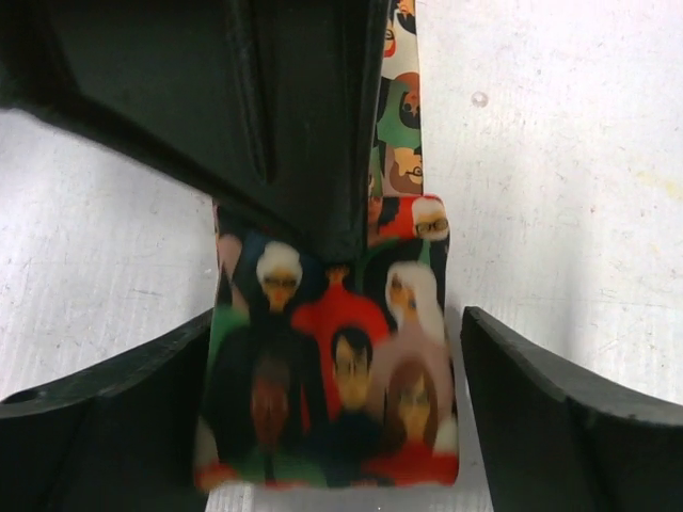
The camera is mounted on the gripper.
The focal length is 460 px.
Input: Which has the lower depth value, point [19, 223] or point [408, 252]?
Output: Point [408, 252].
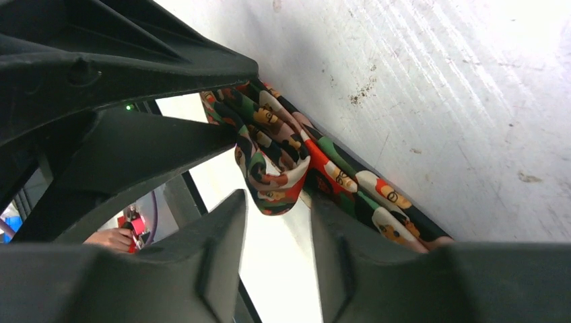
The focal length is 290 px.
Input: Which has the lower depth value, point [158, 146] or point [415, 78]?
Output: Point [415, 78].
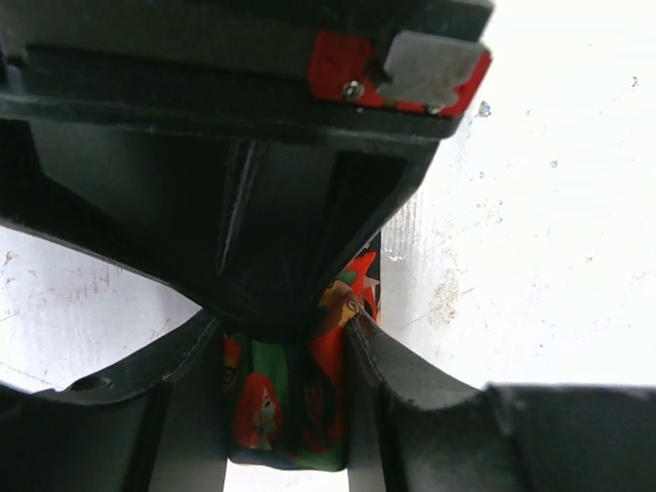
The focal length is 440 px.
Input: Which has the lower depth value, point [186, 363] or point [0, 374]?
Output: Point [186, 363].
